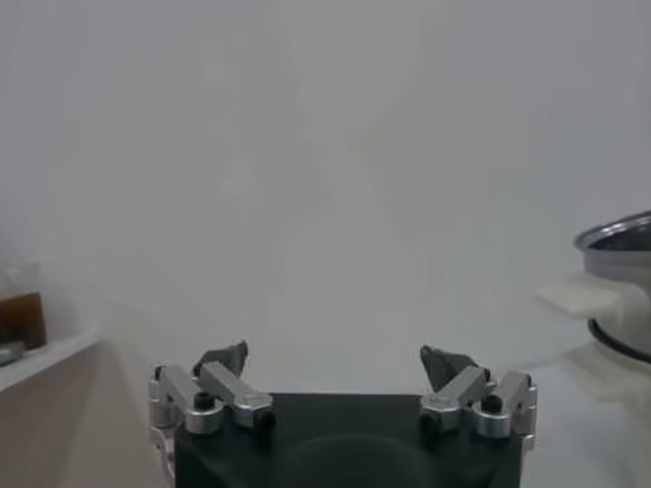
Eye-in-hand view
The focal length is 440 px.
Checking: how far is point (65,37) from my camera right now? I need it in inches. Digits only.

26.1

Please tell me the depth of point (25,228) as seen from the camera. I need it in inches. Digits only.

27.0

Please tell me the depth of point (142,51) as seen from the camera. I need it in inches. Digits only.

25.9

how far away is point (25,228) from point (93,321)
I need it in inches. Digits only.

7.2

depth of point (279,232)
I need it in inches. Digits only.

26.2

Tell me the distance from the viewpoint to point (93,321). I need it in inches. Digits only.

27.2

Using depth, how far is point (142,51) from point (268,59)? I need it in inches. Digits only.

7.7

